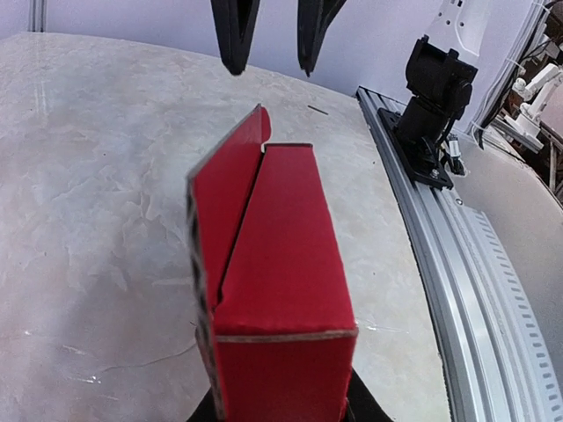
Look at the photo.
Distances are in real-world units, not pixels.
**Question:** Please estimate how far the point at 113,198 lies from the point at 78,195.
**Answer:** The distance from the point at 113,198 to the point at 78,195 is 2.7 cm.

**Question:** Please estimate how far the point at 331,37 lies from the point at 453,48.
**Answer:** The distance from the point at 331,37 to the point at 453,48 is 28.1 cm.

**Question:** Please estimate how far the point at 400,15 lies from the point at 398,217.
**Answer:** The distance from the point at 400,15 to the point at 398,217 is 44.2 cm.

